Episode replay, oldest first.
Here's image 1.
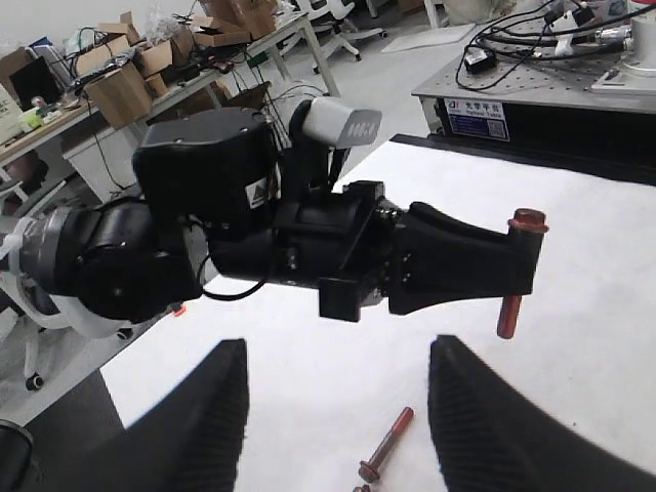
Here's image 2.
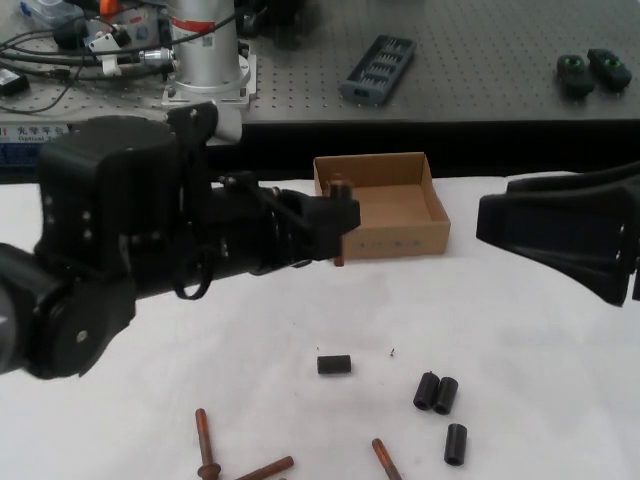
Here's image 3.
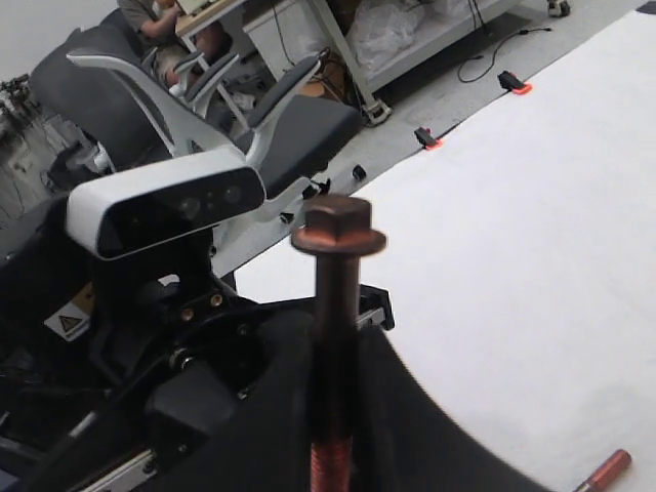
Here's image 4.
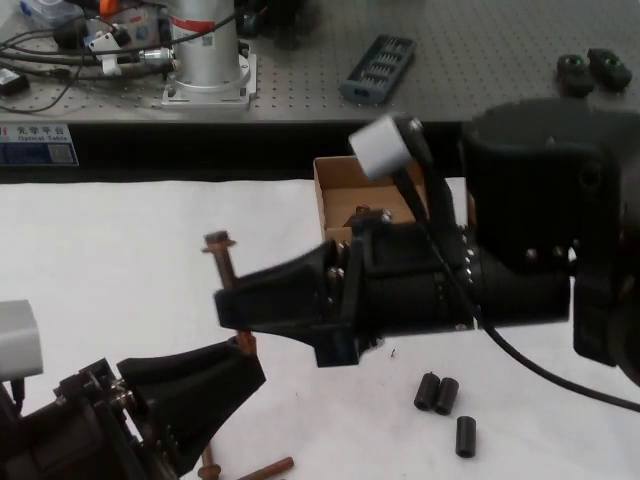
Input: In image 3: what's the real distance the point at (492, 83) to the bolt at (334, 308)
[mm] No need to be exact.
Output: Just about 2045mm.
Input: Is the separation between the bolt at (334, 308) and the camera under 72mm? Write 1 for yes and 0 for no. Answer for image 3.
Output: 0
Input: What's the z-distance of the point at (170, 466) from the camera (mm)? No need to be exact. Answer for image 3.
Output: I'd estimate 169mm.
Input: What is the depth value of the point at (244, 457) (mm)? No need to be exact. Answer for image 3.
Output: It's 68mm away.
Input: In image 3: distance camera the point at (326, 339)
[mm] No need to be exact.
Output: Maybe 100mm.
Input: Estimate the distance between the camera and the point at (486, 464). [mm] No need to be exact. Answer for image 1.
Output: Its depth is about 69mm.
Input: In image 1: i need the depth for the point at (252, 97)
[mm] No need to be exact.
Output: I'd estimate 2736mm.
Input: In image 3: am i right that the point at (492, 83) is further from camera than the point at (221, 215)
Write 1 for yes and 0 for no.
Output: 1
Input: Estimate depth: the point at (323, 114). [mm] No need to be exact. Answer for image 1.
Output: I'd estimate 275mm.
